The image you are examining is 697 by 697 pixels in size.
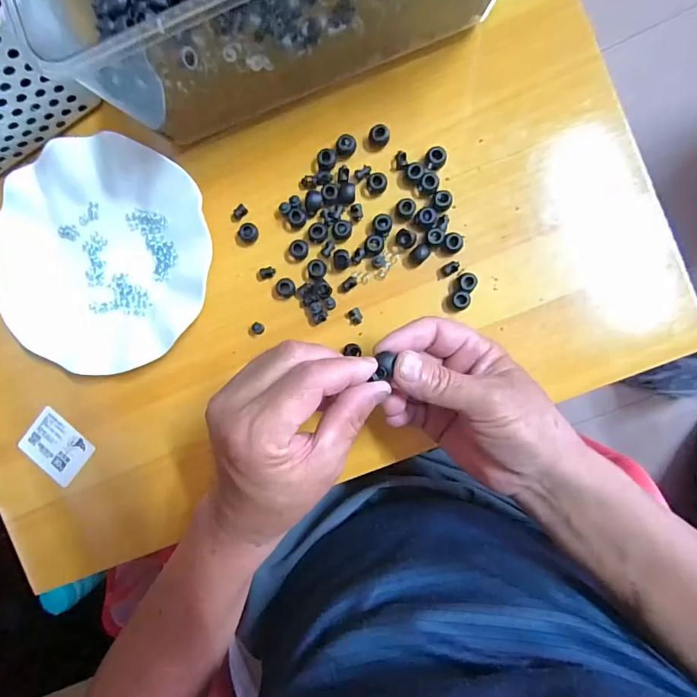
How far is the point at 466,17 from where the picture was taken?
326mm

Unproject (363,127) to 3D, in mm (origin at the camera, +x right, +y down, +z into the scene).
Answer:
(8, -168, 355)

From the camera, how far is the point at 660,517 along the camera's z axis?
261mm

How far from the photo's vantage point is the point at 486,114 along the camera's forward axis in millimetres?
354

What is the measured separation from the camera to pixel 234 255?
0.355m

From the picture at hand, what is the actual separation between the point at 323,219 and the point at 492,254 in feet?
0.435

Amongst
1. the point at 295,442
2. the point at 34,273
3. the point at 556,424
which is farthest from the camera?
the point at 34,273

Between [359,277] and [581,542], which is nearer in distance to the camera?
[581,542]

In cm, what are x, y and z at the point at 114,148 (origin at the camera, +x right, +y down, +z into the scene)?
(-18.5, -15.6, 33.9)

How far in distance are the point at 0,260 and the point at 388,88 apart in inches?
13.36

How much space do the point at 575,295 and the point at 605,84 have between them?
14.9 cm

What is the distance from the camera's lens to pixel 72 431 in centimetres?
35.8

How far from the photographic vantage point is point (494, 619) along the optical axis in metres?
0.260

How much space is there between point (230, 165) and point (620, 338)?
13.15 inches

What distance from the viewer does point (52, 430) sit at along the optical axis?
358 mm

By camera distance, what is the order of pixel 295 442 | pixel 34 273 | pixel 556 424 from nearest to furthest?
pixel 295 442
pixel 556 424
pixel 34 273

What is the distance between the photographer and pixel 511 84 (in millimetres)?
353

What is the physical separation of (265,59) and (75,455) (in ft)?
1.126

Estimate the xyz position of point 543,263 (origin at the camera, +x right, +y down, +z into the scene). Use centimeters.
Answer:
(14.5, -6.2, 35.4)

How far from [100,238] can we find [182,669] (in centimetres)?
33.4

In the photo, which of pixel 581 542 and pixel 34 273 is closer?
pixel 581 542

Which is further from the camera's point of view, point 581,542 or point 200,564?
point 581,542

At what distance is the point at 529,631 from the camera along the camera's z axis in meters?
0.257
